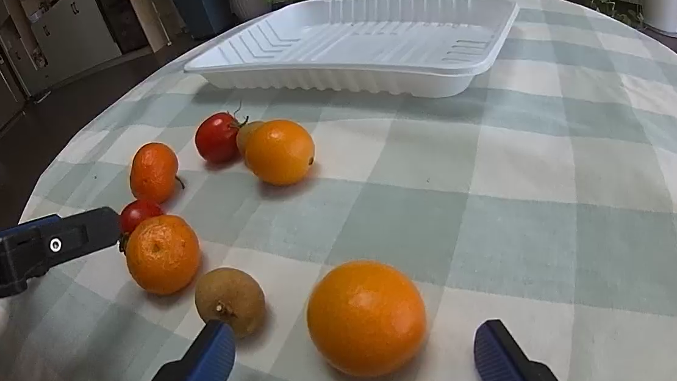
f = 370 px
Operator: If the brownish round fruit at <230, 301> were pushed a little toward the right edge of the frame, would it get farther from the centre?
Robot: no
Operator: If the orange at <366, 319> were nudged slightly leftward in the image, would it get farther sideways from the brownish round fruit at <230, 301>?
Robot: no
